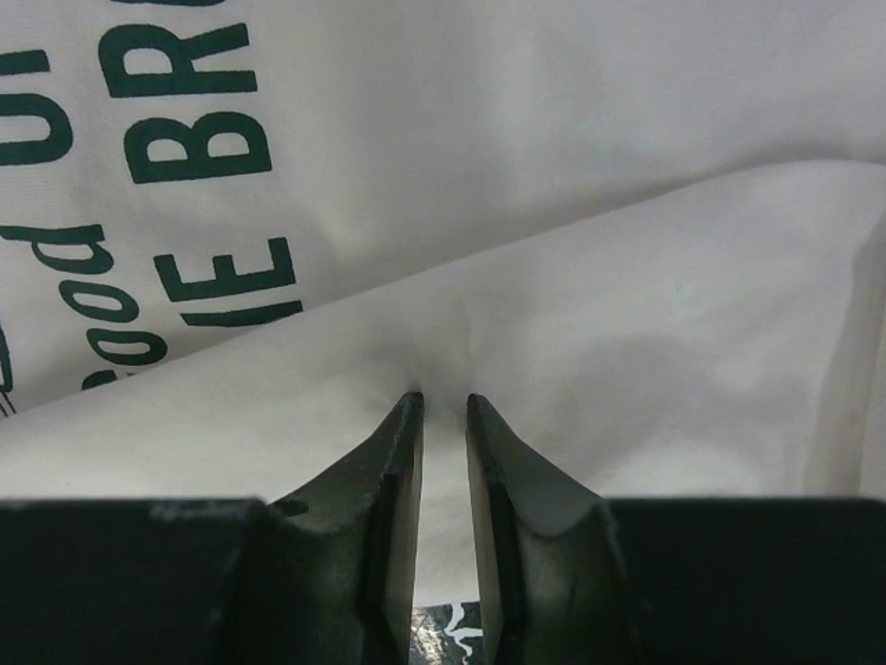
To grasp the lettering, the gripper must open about 1 cm.
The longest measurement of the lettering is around 3 cm.
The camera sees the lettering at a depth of 12 cm.
